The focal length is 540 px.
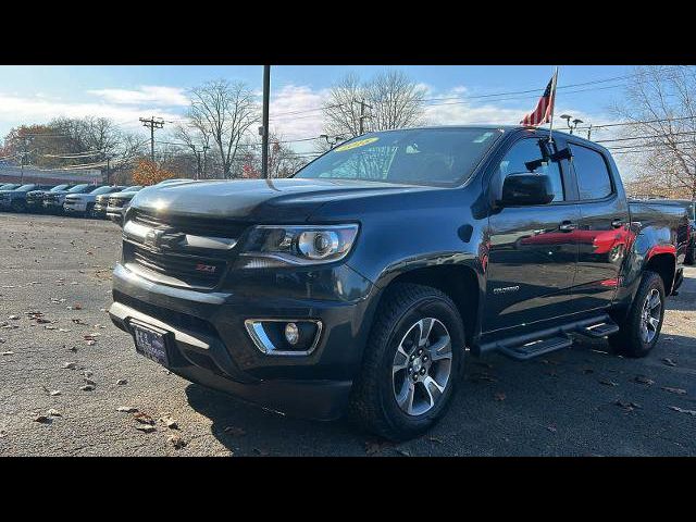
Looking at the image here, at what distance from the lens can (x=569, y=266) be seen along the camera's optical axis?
4.26 metres

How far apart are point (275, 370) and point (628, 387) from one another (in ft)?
11.1

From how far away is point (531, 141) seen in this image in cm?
417

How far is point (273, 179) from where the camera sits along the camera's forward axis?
390cm

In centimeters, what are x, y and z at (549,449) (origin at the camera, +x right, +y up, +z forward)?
(122, -114, 325)

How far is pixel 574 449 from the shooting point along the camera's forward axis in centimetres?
327

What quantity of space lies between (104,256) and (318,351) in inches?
393

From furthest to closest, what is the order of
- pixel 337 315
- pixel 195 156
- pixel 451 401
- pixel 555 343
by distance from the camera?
pixel 195 156 → pixel 555 343 → pixel 451 401 → pixel 337 315

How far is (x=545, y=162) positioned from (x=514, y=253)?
1.03 m

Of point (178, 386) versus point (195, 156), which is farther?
point (195, 156)

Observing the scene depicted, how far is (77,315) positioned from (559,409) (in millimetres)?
4924

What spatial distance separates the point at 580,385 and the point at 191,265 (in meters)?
3.41

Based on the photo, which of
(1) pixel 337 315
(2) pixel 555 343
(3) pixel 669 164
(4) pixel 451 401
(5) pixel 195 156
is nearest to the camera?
(1) pixel 337 315

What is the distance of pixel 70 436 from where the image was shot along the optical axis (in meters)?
3.08

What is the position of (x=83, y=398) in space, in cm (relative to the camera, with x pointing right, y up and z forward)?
(-179, -93, 364)

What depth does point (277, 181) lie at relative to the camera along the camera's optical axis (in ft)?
12.5

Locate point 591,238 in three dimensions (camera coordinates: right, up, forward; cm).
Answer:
(203, 19, 450)

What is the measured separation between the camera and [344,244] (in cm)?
273

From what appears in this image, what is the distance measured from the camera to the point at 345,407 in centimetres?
280

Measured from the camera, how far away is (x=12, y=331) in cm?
515

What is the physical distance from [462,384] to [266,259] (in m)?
2.37

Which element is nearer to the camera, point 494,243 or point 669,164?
point 494,243

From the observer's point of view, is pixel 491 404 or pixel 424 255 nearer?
pixel 424 255
